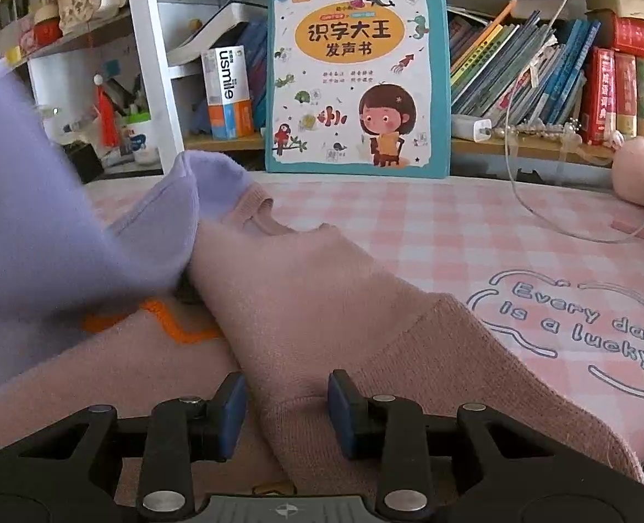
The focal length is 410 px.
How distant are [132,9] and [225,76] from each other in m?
0.195

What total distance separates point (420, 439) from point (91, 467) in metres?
0.062

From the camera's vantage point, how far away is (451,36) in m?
0.491

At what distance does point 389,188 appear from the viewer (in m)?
0.459

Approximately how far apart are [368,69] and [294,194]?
0.196m

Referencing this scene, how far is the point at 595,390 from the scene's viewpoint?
0.174 meters

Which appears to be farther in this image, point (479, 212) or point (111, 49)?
point (111, 49)

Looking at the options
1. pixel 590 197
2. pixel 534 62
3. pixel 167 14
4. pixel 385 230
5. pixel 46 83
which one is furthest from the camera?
pixel 46 83

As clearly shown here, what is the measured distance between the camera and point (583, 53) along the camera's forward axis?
1.409 ft

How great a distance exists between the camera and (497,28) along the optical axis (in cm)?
46.1

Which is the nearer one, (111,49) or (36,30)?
(36,30)

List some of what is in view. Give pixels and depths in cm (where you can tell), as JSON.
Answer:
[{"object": "white cable", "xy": [518, 192]}, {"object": "usmile box", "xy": [227, 91], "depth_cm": 56.7}, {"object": "pink checked mat", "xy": [490, 242], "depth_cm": 32.6}, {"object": "pink sweater", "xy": [326, 314]}]

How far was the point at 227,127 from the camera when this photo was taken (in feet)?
1.941

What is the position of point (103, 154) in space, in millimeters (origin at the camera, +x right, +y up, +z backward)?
(-449, 231, -753)

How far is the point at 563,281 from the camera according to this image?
267 millimetres

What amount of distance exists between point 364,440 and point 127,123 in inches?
29.90

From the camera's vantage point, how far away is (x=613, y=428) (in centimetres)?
15.2

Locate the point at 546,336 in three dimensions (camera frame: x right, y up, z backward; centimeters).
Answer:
(13.6, -4.3, -21.8)
